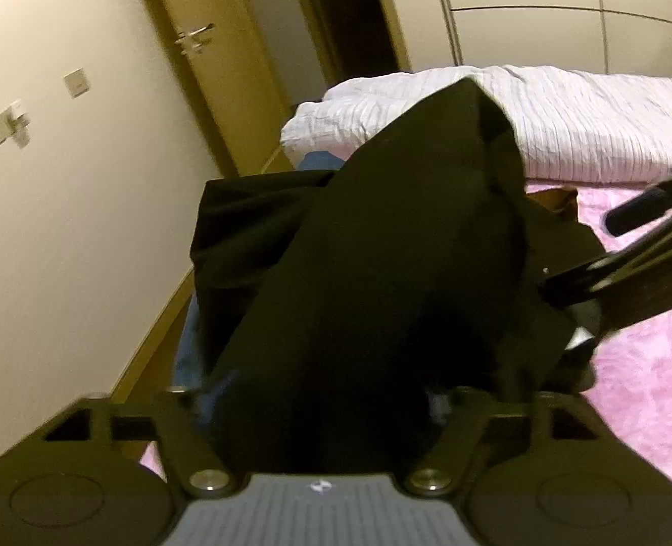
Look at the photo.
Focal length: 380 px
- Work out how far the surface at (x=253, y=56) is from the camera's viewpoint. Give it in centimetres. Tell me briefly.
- 168.5 cm.
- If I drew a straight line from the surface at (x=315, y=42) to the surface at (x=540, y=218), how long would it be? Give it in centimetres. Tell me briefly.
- Looks like 283.0 cm.
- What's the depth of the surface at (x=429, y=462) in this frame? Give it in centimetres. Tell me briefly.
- Roughly 6.5 cm from the viewpoint.
